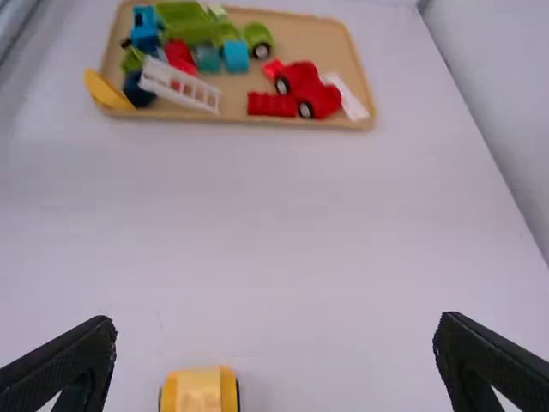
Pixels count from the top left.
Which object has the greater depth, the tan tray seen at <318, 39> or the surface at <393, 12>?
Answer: surface at <393, 12>
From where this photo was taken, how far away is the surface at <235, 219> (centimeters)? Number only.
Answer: 36.6
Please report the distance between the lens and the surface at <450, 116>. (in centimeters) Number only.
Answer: 52.5
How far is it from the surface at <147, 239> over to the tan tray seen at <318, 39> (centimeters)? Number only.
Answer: 44.4
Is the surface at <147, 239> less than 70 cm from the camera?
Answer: yes
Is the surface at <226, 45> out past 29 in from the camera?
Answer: no
